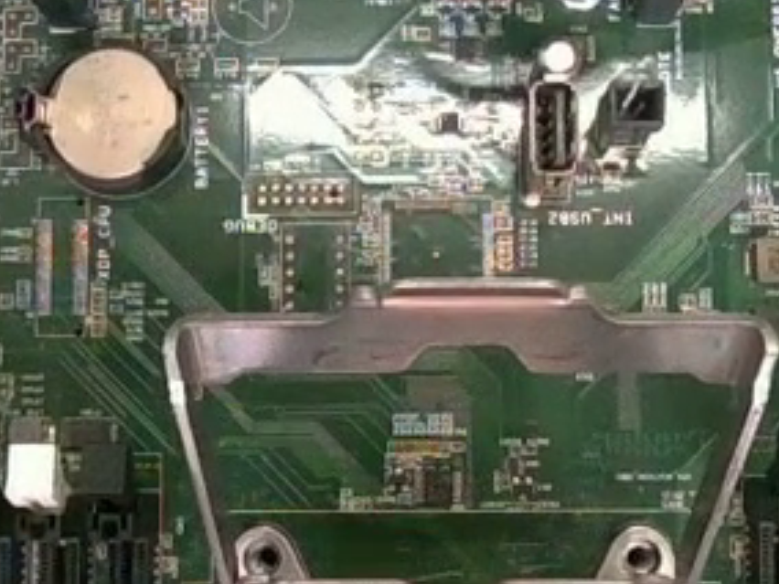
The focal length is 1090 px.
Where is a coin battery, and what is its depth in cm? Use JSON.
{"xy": [116, 116], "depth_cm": 16.1}
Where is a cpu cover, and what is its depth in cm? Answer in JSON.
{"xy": [316, 333], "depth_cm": 10.8}
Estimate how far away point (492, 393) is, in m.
0.163
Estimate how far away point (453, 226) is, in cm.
16.5
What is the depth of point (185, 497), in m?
0.163
